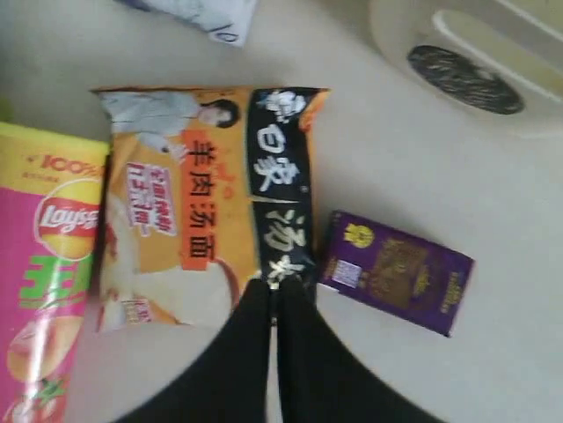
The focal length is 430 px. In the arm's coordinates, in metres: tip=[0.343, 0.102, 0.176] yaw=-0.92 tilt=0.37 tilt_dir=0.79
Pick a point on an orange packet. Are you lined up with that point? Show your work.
Orange packet: at (176, 211)
Going straight down, the gripper lands at: (286, 250)
Gap right in the picture ~ -0.066 m
Gap up in the picture ~ 0.021 m
Picture right, in the arm's axes = (cos(yaw), sin(yaw)) = (cos(-0.92), sin(-0.92)) = (0.606, -0.796)
Picture up, in the arm's axes = (-sin(yaw), cos(yaw)) = (0.796, 0.606)
Move = gap right * picture right + gap up * picture up = -0.066 * (0.606, -0.796) + 0.021 * (0.796, 0.606) = (-0.023, 0.065) m
Goal = tip + move = (0.343, 0.102) + (-0.023, 0.065) = (0.320, 0.167) m
Distance to move = sqrt((-0.023)**2 + 0.065**2) = 0.069 m
Lined up (within 0.02 m)? 0.069 >= 0.02, so no
